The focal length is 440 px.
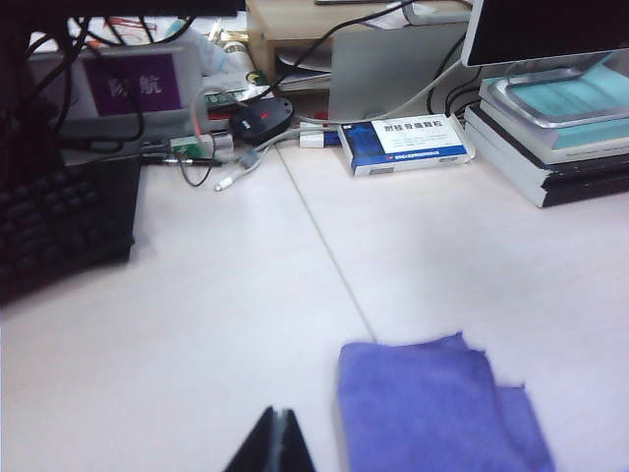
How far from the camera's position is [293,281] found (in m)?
0.517

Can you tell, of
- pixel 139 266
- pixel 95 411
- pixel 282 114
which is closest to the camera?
pixel 95 411

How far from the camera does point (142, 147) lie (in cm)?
66.2

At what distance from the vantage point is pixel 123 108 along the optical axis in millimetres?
616

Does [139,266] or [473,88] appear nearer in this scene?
[139,266]

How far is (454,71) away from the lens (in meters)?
0.759

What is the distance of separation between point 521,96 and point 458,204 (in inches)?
8.00

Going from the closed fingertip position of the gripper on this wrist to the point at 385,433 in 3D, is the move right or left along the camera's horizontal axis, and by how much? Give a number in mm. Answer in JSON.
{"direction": "right", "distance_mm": 61}

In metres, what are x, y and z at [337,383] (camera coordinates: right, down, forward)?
(0.014, 0.140, 0.425)

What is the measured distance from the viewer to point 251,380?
0.423 m

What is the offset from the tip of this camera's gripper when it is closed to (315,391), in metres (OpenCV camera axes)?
(0.003, 0.107, 0.323)

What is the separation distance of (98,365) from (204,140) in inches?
14.70

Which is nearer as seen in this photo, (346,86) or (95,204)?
(95,204)

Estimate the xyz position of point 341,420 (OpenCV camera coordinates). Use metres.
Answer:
(0.017, 0.163, 0.399)

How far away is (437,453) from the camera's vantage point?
363 millimetres

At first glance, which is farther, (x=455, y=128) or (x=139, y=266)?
(x=455, y=128)

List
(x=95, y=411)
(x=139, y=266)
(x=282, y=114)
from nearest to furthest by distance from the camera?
(x=95, y=411)
(x=139, y=266)
(x=282, y=114)

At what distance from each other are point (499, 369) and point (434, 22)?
21.73 inches

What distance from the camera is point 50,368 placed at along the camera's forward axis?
0.420 metres

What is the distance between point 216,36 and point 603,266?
0.707m

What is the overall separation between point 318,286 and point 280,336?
0.261 feet

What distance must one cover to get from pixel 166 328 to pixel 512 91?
601 mm

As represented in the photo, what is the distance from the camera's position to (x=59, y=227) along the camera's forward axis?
49.7 centimetres

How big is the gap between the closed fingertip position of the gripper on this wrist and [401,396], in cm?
33.3

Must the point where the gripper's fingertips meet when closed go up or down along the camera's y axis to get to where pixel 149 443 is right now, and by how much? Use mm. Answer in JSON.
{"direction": "down", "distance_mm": 135}

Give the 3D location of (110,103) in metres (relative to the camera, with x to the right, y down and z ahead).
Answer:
(-0.287, -0.180, 0.606)

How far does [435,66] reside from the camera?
2.449ft
